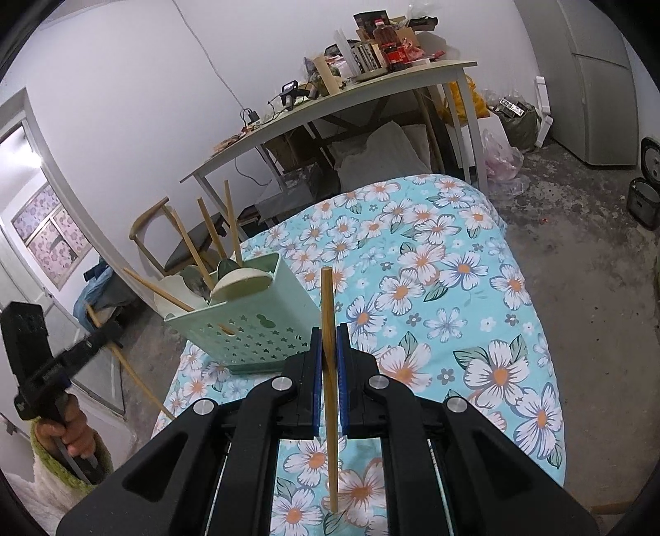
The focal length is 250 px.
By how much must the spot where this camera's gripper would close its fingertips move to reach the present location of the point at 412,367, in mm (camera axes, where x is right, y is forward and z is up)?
(89, 114, -63)

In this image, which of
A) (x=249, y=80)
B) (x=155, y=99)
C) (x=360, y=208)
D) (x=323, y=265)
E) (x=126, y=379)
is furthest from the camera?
(x=249, y=80)

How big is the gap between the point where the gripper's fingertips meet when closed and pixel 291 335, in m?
0.141

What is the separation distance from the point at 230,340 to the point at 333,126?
1.775 m

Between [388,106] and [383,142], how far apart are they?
45.6 centimetres

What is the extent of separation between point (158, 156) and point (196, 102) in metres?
0.638

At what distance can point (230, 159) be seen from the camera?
2.876 ft

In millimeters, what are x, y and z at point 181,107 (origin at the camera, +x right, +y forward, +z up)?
(-1087, 1368, 1236)

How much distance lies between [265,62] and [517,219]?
2.102 metres

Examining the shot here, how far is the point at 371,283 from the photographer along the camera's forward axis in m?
0.351

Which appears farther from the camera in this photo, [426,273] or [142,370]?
[142,370]

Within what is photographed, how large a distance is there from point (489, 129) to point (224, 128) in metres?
1.953

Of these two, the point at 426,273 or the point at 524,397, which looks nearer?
the point at 524,397

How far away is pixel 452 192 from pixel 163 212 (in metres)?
1.551

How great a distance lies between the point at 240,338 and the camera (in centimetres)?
27.6

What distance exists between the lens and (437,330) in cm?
25.7

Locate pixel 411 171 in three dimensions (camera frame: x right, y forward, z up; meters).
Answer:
(0.432, 1.182, 0.520)

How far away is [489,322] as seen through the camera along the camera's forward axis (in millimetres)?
229

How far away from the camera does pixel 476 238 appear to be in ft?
1.045

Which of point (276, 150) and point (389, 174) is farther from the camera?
point (276, 150)

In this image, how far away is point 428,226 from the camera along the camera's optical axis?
374 millimetres

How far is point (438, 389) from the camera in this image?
0.699ft

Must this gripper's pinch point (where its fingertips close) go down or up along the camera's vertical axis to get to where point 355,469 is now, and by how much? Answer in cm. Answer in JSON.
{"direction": "down", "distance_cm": 15.1}

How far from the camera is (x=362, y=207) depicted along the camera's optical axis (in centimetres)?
48.8

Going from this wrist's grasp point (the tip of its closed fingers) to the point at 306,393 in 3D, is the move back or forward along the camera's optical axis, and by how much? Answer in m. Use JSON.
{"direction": "back", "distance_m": 0.054}

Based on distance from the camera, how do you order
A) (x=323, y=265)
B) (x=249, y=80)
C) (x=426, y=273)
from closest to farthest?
1. (x=426, y=273)
2. (x=323, y=265)
3. (x=249, y=80)

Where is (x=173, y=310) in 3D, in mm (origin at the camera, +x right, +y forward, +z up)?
(-208, 297, -52)
